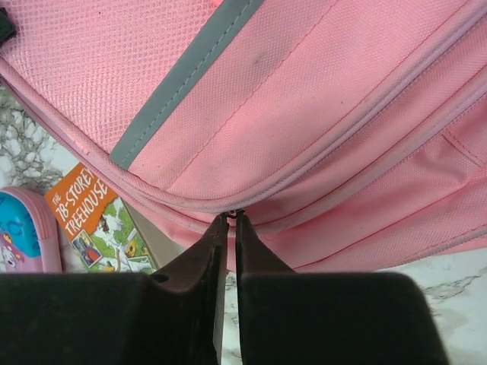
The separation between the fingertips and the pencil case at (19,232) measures 34.6 cm.
